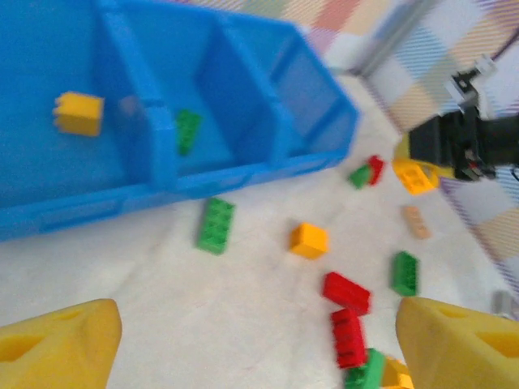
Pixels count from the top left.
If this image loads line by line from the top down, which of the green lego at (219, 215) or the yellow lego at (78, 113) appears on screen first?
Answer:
the yellow lego
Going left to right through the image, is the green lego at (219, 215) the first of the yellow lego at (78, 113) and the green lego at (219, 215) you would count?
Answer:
no
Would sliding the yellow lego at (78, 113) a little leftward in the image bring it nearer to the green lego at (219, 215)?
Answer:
no
